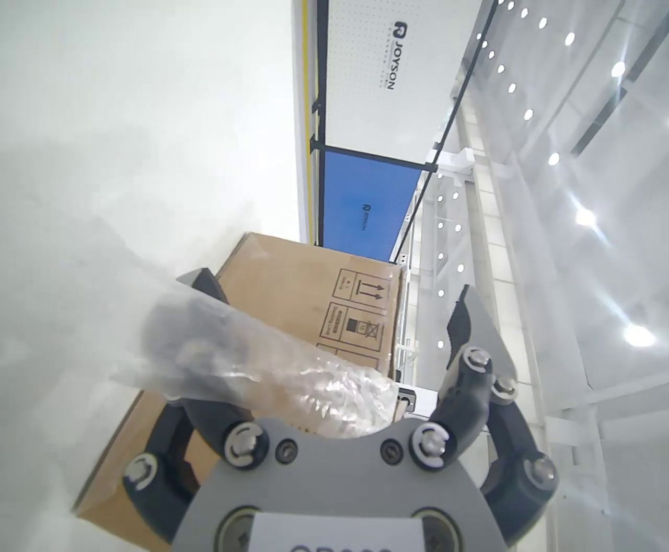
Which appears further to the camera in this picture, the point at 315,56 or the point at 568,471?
the point at 568,471

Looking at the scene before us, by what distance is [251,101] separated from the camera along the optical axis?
21.1 cm

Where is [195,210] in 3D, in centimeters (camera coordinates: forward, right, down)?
(17.8, -10.5, -4.8)

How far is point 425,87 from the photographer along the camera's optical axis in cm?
174.5

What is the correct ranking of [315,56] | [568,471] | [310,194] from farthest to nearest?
[568,471] > [310,194] > [315,56]

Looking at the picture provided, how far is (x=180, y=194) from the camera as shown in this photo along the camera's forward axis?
160mm

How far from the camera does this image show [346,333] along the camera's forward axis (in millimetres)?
197

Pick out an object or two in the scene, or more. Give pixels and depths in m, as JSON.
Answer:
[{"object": "box wall", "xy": [314, 294], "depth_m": 0.218}]

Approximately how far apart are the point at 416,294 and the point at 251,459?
23.846 ft

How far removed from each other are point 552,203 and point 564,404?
12.077 feet

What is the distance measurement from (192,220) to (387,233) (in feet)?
9.226

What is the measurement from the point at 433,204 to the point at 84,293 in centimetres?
822.6

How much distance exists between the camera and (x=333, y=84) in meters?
1.877

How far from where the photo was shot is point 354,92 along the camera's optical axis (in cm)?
188.1

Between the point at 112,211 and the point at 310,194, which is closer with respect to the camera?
the point at 112,211

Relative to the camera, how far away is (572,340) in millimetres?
4012

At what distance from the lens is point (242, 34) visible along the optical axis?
0.175 metres

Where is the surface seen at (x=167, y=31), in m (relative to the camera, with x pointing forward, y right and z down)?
(0.118, -0.090, -0.128)
